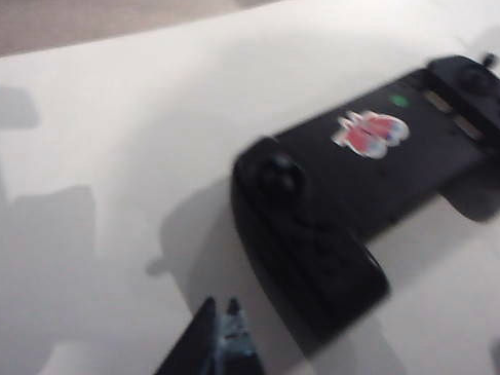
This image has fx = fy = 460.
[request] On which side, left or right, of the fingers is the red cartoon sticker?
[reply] right
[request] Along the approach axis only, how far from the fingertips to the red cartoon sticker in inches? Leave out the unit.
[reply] 7.6
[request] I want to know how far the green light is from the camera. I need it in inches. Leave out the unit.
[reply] 12.5
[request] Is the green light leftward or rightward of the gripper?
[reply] right
